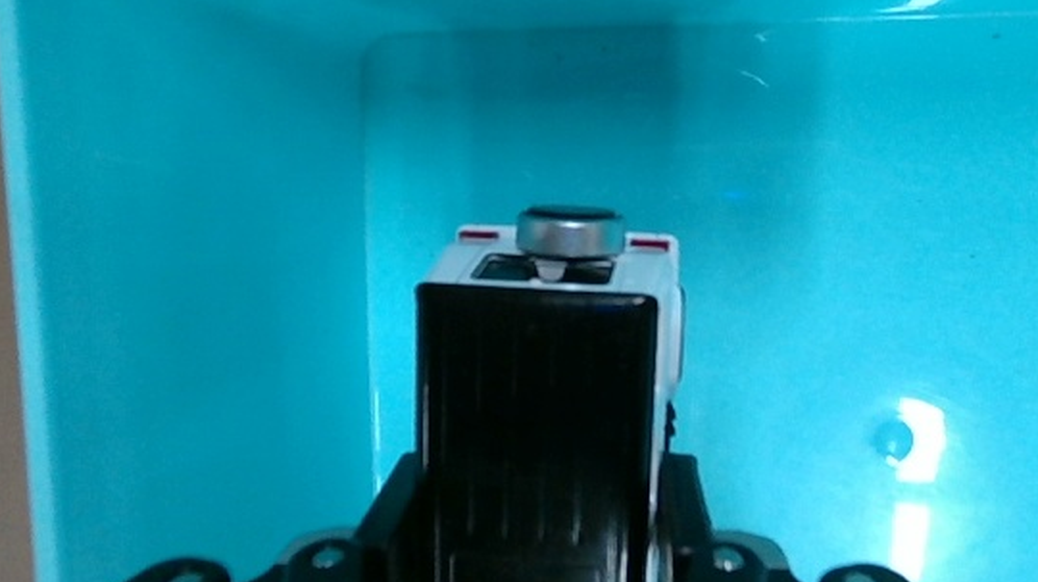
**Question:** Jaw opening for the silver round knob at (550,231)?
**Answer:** I'd put it at 1.0 centimeters.

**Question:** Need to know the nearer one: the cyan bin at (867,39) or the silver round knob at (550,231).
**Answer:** Should be the silver round knob.

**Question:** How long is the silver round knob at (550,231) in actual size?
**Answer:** Probably 2.1 centimeters.

